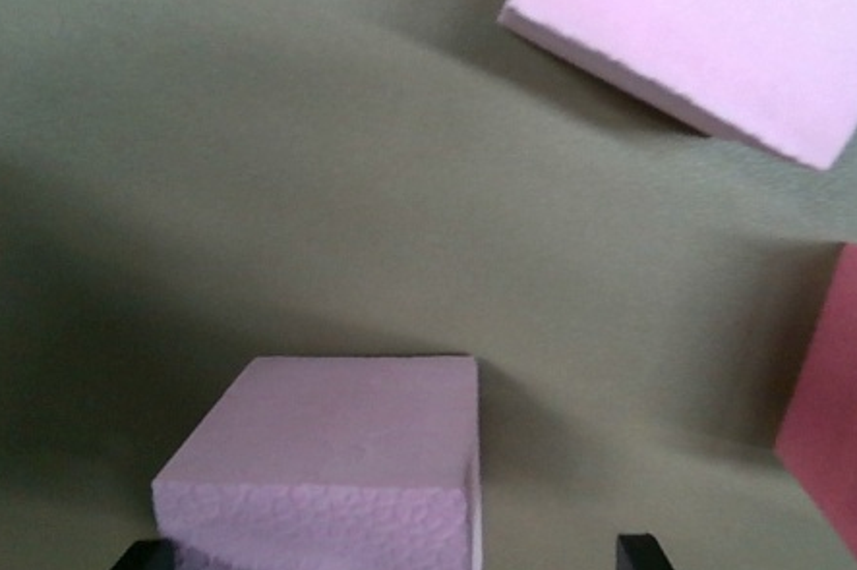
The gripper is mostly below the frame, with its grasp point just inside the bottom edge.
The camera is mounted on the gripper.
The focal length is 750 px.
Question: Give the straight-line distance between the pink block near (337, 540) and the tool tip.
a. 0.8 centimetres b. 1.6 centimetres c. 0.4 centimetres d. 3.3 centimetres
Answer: d.

